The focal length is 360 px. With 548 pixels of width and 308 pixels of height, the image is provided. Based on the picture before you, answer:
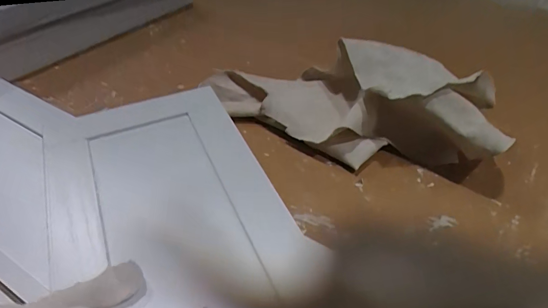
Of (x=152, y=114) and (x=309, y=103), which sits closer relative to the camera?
(x=152, y=114)

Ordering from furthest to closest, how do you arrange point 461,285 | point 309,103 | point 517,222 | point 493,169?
point 309,103
point 493,169
point 517,222
point 461,285

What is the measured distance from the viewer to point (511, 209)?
1.255 feet

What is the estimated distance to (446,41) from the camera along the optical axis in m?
0.617

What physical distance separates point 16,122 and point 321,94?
35.9 centimetres

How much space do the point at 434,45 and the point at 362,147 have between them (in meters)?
0.308

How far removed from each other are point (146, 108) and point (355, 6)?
0.240m

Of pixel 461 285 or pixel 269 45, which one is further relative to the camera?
pixel 269 45

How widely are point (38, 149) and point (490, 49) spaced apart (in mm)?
740

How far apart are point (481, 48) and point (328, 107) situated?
0.386 m

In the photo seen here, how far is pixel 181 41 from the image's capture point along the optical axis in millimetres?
695

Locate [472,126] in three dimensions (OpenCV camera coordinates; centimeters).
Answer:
(20.9, -2.9, 37.6)

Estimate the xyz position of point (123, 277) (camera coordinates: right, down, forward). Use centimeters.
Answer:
(-10.4, 8.5, 24.7)

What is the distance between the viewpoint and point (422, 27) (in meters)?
0.548

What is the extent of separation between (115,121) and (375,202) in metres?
0.290

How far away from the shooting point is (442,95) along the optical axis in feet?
1.248

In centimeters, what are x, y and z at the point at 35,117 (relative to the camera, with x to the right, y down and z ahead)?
(-26.0, -3.9, 39.1)

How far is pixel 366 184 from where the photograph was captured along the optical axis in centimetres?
40.3

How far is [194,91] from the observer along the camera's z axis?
0.410 m

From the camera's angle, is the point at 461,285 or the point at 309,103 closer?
the point at 461,285

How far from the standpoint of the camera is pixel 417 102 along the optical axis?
1.244ft

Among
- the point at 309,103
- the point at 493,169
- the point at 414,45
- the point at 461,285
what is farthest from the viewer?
the point at 414,45

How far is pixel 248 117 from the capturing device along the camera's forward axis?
45.5 centimetres
